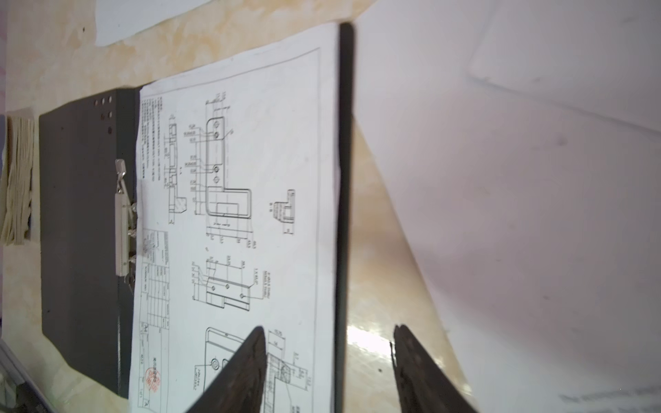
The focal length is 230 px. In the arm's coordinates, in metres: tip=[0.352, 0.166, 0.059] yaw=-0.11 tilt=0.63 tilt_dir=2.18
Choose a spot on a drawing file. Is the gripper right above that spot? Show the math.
Drawing file: pixel (250, 178)
Going straight down, the gripper lands at: (360, 297)
Gap right in the image ≈ -0.082 m
Gap up in the image ≈ 0.069 m
Image right, in the arm's axes = (cos(yaw), sin(yaw)) = (cos(-0.11), sin(-0.11)) = (0.994, -0.110)
Image up, in the arm's axes = (-sin(yaw), cos(yaw)) = (0.110, 0.994)
Move = gap right × image right + gap up × image up = -0.082 × (0.994, -0.110) + 0.069 × (0.110, 0.994) = (-0.074, 0.078) m
Goal = tip + move = (0.352, 0.166) + (-0.074, 0.078) = (0.278, 0.244) m
Distance to move = √((-0.074)² + 0.078²) = 0.108 m
Lined up (within 0.02 m)? 0.108 ≥ 0.02, so no
